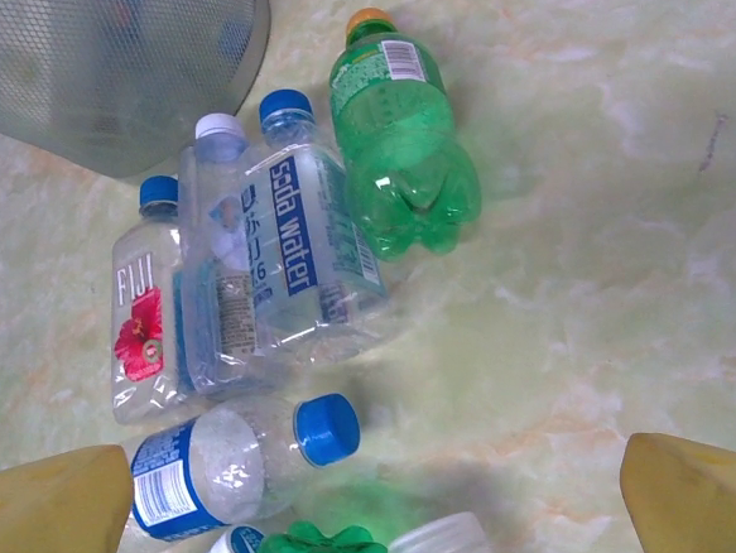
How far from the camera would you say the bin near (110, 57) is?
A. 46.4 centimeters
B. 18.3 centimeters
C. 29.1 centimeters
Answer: C
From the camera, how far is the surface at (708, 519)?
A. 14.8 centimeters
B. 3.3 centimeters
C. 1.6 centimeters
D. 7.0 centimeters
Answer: D
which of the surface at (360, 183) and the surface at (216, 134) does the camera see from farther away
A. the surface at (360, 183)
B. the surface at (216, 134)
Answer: B
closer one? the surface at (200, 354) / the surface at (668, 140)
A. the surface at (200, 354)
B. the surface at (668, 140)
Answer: B
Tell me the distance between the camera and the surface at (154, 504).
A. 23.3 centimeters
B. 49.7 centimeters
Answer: A
